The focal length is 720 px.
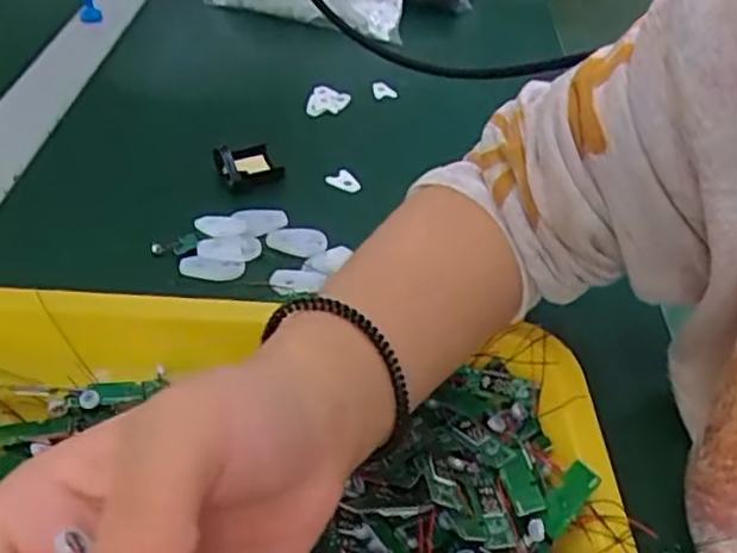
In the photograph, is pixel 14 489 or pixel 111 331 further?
pixel 111 331

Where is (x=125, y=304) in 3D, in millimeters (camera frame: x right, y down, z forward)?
(-115, 13, 343)

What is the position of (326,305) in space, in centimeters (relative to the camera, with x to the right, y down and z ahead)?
(-1.4, 0.9, 23.5)

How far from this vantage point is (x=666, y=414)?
0.359 m

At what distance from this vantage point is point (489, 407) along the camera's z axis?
335 millimetres

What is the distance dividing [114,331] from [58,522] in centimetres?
19.1

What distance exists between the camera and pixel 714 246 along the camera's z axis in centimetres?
25.3

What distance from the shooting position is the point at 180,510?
0.447 ft

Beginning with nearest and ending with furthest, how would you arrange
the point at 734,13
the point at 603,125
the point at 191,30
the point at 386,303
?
the point at 734,13 < the point at 603,125 < the point at 386,303 < the point at 191,30

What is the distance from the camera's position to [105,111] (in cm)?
51.4

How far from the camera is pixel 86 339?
0.336 m

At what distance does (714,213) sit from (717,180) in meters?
0.012

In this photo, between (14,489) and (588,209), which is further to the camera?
(588,209)

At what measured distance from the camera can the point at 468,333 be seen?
1.028 ft

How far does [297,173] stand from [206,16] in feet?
0.807

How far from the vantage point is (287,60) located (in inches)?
27.81

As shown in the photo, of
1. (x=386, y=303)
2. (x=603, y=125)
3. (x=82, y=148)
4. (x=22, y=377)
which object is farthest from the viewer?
(x=82, y=148)

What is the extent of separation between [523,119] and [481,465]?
0.488 feet

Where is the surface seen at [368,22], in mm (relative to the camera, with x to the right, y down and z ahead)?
(0, -240, 682)

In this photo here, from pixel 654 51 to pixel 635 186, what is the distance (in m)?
0.048

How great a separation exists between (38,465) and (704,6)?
0.779 ft

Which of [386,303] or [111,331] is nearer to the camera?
[386,303]

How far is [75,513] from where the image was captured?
15.8cm
